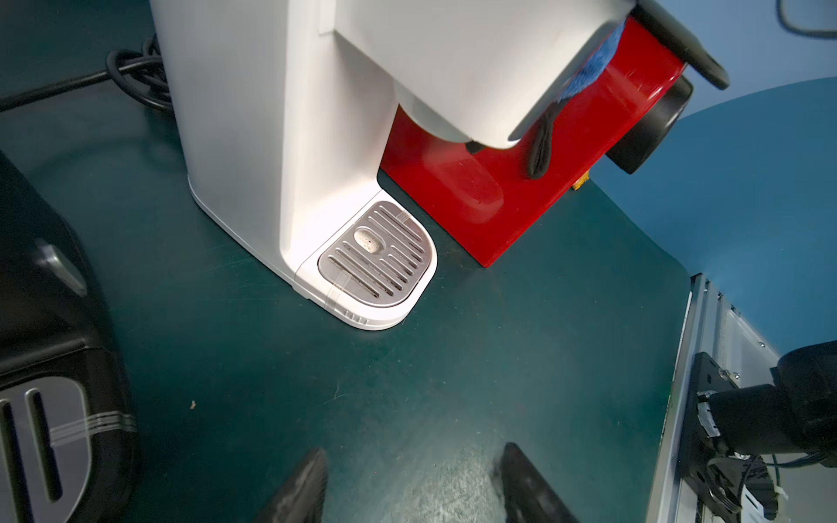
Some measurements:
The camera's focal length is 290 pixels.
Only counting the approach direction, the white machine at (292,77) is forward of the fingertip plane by 3.0 in.
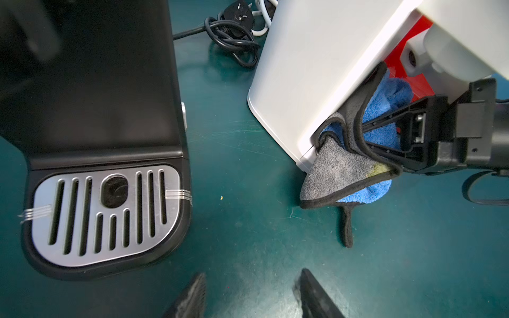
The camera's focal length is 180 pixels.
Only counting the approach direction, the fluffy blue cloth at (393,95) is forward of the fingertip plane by 5.4 in.
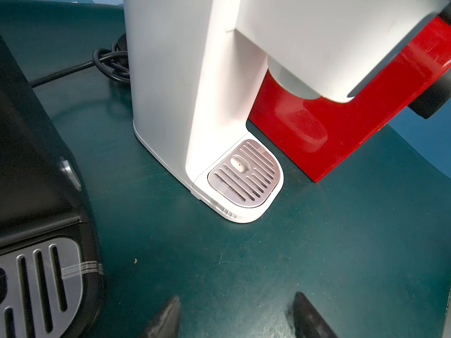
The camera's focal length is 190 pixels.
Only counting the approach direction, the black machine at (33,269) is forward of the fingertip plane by 1.3 in.
